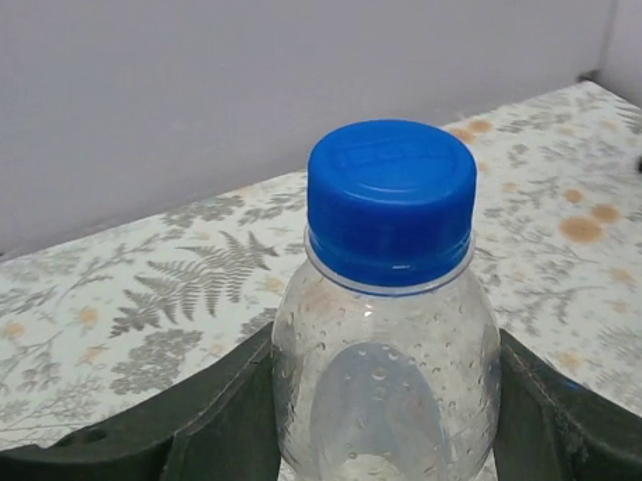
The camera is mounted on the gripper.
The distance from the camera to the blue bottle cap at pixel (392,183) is 91 mm.
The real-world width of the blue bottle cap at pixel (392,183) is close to 29 mm.
